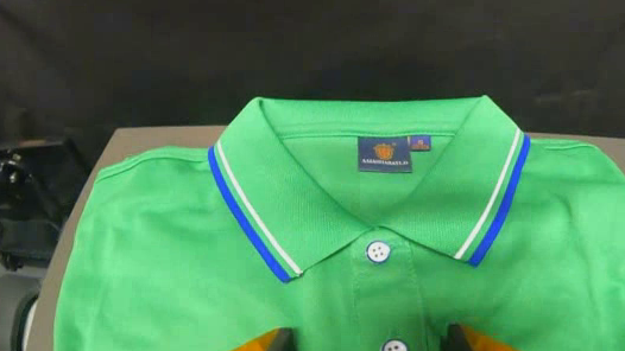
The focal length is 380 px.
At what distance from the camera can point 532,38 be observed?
476 millimetres

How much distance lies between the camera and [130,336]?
0.456ft

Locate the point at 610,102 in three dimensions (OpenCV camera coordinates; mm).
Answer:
(547, -164, 542)

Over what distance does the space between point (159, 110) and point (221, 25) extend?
0.786 feet

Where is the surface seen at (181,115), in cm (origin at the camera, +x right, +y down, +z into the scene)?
(-24.6, -12.6, 67.4)

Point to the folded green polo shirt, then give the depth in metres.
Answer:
(361, 317), 0.129 metres

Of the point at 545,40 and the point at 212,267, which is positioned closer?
the point at 212,267

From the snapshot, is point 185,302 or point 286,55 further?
point 286,55

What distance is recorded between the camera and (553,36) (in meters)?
0.463

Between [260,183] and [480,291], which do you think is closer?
[480,291]

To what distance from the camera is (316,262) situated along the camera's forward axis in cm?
14.6

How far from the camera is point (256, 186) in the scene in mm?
168

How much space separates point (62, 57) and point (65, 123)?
0.663ft

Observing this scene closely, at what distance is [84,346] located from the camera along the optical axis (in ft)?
0.442

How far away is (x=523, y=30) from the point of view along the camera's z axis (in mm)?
468

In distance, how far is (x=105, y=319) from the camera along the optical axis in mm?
145

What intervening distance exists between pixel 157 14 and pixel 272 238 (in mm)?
512

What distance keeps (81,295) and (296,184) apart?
12.6 centimetres
